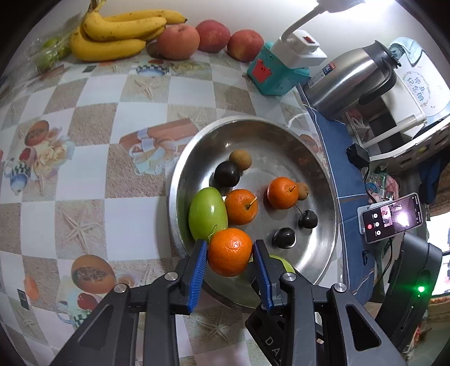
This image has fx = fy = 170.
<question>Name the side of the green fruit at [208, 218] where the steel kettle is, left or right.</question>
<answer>Right.</answer>
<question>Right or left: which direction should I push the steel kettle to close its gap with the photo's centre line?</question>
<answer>Left.</answer>
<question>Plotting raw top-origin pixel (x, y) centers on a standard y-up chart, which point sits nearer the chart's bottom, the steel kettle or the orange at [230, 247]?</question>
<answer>The steel kettle.</answer>
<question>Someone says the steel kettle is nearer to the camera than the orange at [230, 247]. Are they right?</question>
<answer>No.</answer>
